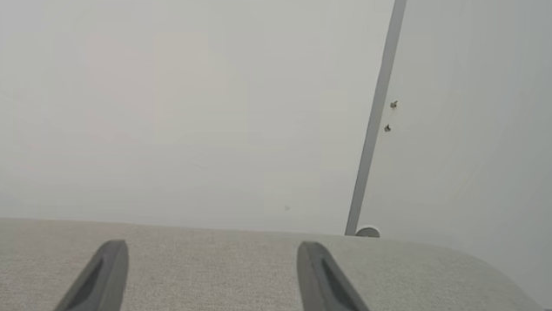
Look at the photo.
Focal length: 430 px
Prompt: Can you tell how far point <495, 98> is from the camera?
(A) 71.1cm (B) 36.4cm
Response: A

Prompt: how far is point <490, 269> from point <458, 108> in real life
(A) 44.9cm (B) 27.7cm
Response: B

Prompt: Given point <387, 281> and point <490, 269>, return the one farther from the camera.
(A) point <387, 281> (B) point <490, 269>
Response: B

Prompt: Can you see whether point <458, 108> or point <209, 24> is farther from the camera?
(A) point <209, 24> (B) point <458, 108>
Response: B

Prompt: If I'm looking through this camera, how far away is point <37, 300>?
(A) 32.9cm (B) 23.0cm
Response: A

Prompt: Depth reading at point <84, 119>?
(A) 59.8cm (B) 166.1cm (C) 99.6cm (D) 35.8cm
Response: A

